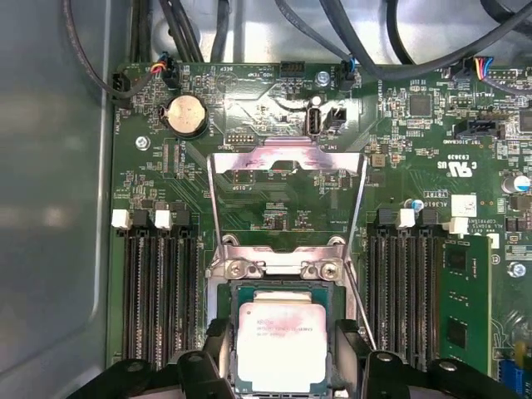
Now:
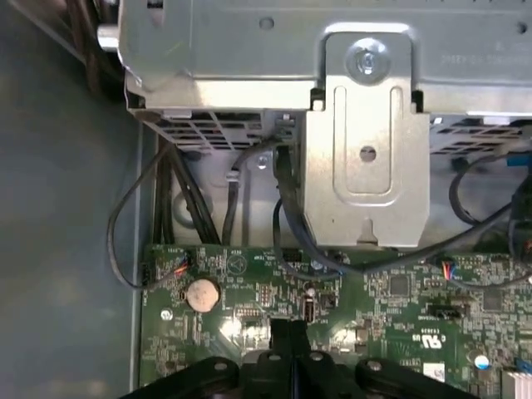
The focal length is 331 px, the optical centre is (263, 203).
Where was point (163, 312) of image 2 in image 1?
[138, 140]
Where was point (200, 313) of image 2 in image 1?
[184, 139]
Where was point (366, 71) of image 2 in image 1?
out of view
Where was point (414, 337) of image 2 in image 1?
[439, 164]
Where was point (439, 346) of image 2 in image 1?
[469, 174]
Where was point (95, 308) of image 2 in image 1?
[42, 62]
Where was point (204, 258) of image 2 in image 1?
[188, 77]
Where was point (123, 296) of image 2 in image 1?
[87, 99]
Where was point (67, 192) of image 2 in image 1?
out of view
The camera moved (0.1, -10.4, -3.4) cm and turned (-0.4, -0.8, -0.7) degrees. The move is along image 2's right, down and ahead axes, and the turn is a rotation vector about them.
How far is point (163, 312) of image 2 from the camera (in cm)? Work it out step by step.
Same point in image 1: (138, 140)
Lens distortion: small
With the camera's turn undone = (138, 140) rotated by (0.4, 0.8, 0.7) degrees = (144, 136)
Parallax in y = 136 - 312 = -176 px
Pixels from centre = 136 - 203 = -67 px
Depth = (focal length * move down - pixels from centre * move ahead) / parallax = (331 * (-10.4) - (-67) * (-3.4)) / (-176) = (-3442.4 - 227.8) / (-176) = -3670.2 / (-176) = 20.9 cm
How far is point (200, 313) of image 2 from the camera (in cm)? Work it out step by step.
Same point in image 1: (184, 139)
Lens distortion: small
With the camera's turn undone = (184, 139) rotated by (0.4, 0.8, 0.7) degrees = (190, 136)
Parallax in y = 136 - 313 = -177 px
Pixels from centre = 136 - 203 = -67 px
Depth = (focal length * move down - pixels from centre * move ahead) / parallax = (331 * (-10.4) - (-67) * (-3.4)) / (-177) = (-3442.4 - 227.8) / (-177) = -3670.2 / (-177) = 20.7 cm
